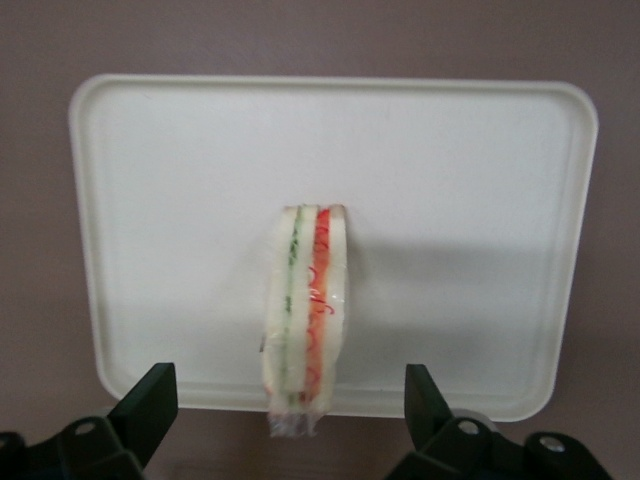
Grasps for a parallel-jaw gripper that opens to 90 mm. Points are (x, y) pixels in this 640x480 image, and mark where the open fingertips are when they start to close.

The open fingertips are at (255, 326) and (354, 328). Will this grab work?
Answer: Yes

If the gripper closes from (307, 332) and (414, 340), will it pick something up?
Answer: No

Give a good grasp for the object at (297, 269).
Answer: [[251, 324], [358, 330]]

